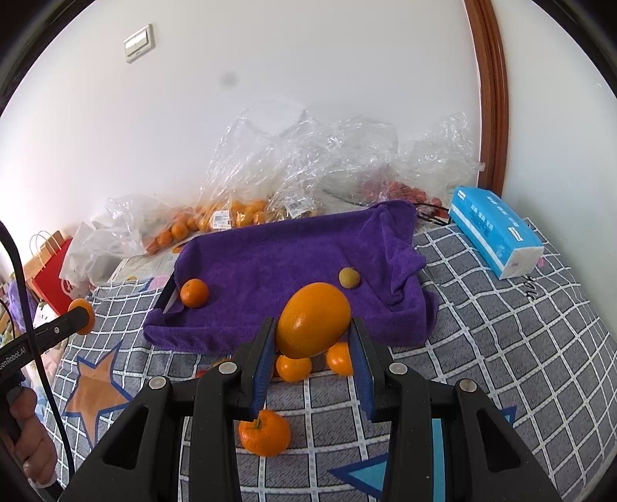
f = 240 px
Checking the spot at column 274, row 81 against the spot at column 152, row 432, the one with less depth is the spot at column 152, row 432.
Checking the spot at column 268, row 303 against the spot at column 218, row 98, the one with less depth is the spot at column 268, row 303.
The distance from the camera to the spot at column 170, row 271 is 38.3 cm.
The actual distance between the spot at column 407, row 178 and the spot at column 274, row 81 is close to 33.2 cm.
The range from the camera to the spot at column 407, row 178 is 41.4 cm.
